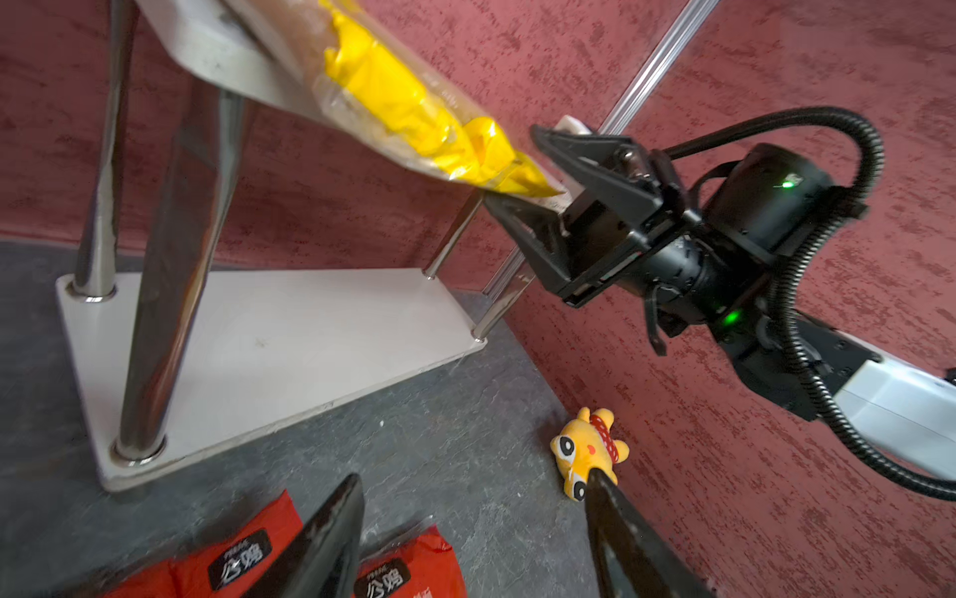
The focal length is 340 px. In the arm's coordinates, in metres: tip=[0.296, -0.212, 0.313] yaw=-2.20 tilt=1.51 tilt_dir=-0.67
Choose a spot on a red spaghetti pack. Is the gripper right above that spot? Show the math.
Red spaghetti pack: at (416, 569)
Going straight down, the gripper lands: below the picture
Error right in the picture ≈ 0.109 m
Error up in the picture ≈ 0.097 m
Picture right, in the arm's axes = (cos(yaw), sin(yaw)) = (cos(-2.20), sin(-2.20)) = (-0.589, -0.808)
Picture up, in the arm's axes = (-sin(yaw), cos(yaw)) = (0.808, -0.589)
Move = error right × picture right + error up × picture up = 0.109 × (-0.589, -0.808) + 0.097 × (0.808, -0.589) = (0.014, -0.145) m
New position = tip + move = (0.296, -0.212) + (0.014, -0.145) = (0.310, -0.357) m
Length of the move = √(0.014² + (-0.145)²) = 0.146 m
Lined up (within 0.02 m)? 0.146 ≥ 0.02, so no
